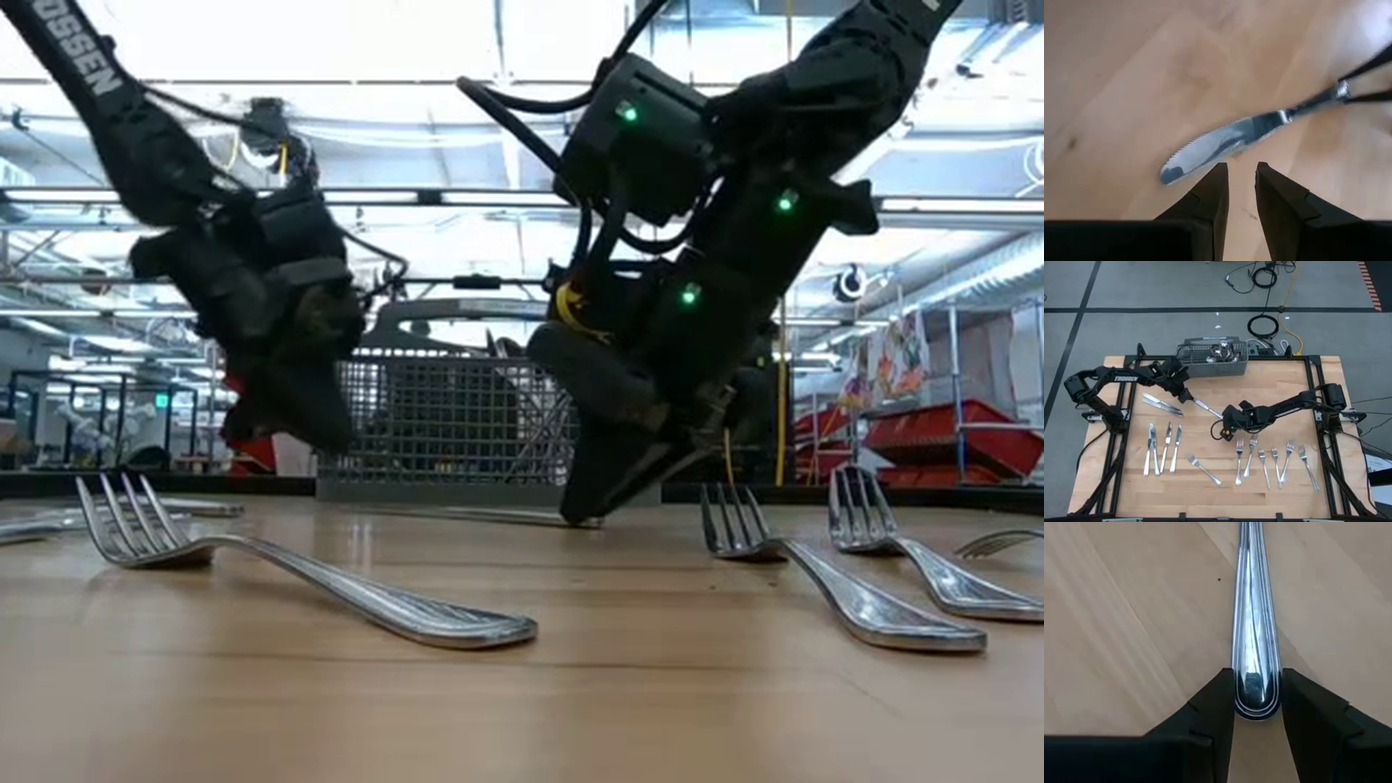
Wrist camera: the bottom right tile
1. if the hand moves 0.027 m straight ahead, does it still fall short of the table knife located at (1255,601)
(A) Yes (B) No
B
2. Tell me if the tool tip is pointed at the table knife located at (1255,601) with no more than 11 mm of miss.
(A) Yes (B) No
B
